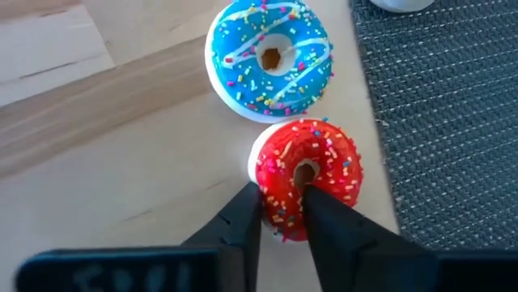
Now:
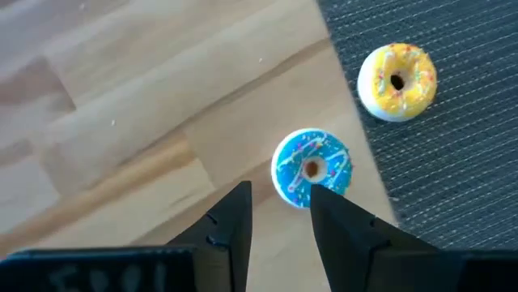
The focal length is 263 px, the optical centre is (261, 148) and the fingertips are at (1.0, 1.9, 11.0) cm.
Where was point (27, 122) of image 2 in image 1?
out of view
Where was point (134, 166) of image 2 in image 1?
out of view
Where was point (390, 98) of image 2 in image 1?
out of view
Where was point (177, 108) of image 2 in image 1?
out of view
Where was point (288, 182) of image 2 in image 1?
[228, 49]
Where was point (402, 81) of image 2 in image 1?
out of view
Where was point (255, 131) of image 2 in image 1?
out of view
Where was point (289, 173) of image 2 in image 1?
[234, 36]
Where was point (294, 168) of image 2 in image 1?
[244, 31]
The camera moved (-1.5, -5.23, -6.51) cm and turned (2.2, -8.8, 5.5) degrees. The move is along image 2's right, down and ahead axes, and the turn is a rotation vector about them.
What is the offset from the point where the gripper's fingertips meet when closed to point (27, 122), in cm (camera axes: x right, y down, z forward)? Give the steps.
Match in image 1: out of view, so can't triangulate
Depth ≈ 16.7 cm
Right of the camera = (x − centre x) × depth ÷ focal length = (27 − 261) × 16.7 ÷ 263 = -14.9 cm
Down from the camera = (y − centre y) × depth ÷ focal length = (122 − 148) × 16.7 ÷ 263 = -1.7 cm
Offset = (right, down, depth) − fingertips = (-14.9, -1.7, 16.7) − (1.0, 1.9, 11.0) = (-15.9, -3.6, 5.7) cm
Would closing now pinch that exact spot? no
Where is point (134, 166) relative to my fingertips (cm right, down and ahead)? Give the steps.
Match in image 1: out of view, so can't triangulate
Depth ≈ 17.3 cm
Right of the camera = (x − centre x) × depth ÷ focal length = (134 − 261) × 17.3 ÷ 263 = -8.4 cm
Down from the camera = (y − centre y) × depth ÷ focal length = (166 − 148) × 17.3 ÷ 263 = 1.2 cm
Offset = (right, down, depth) − fingertips = (-8.4, 1.2, 17.3) − (1.0, 1.9, 11.0) = (-9.4, -0.7, 6.3) cm
Would closing now pinch that exact spot? no
